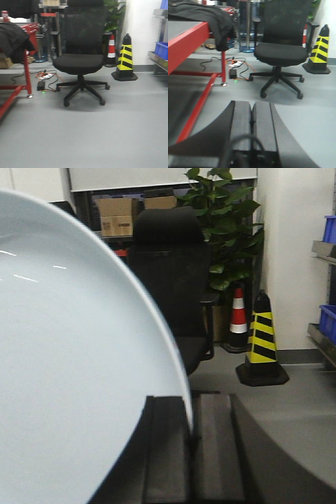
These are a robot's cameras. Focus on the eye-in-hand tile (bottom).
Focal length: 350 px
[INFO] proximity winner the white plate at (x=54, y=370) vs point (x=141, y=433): point (x=141, y=433)
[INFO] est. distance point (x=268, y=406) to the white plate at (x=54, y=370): 204.0 cm
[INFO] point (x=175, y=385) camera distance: 13.5 cm
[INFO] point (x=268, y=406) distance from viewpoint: 205.4 cm
